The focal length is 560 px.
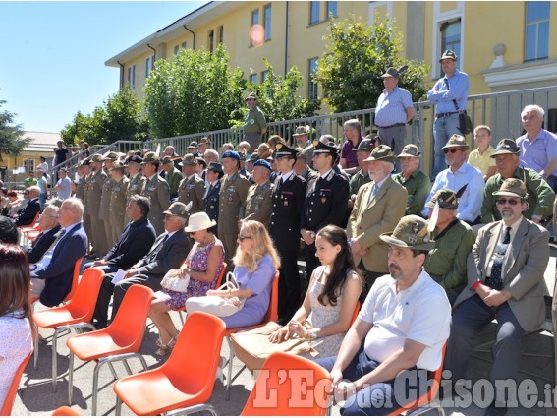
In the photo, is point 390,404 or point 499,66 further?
point 499,66

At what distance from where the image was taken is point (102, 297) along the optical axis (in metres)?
6.44

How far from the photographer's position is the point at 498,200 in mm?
4579

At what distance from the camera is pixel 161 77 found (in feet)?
66.6

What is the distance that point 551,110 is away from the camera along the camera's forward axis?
7.53 metres

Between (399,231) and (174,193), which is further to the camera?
(174,193)

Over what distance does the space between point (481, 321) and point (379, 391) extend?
65.1 inches

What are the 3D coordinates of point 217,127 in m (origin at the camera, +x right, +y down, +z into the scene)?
(-2.16, -2.89, 19.70)

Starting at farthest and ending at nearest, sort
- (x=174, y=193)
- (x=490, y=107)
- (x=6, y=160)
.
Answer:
(x=6, y=160)
(x=174, y=193)
(x=490, y=107)

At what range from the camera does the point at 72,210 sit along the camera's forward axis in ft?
20.8

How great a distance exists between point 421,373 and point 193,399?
1393 mm

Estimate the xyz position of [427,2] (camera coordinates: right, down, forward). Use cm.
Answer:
(458, -632, 1715)

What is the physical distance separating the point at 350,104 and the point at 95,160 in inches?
248

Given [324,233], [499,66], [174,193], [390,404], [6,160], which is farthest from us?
[6,160]

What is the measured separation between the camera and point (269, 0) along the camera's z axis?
24481 mm

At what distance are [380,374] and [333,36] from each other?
12.2 metres

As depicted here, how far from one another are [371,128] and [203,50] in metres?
15.4

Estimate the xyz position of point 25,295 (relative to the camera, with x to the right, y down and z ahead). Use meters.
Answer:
(-1.38, 0.47, 3.01)

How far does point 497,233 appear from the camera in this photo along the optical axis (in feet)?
15.1

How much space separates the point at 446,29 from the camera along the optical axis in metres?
16.8

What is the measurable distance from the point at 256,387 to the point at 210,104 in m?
17.5

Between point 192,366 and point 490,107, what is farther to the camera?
point 490,107

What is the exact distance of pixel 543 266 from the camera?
4.31m
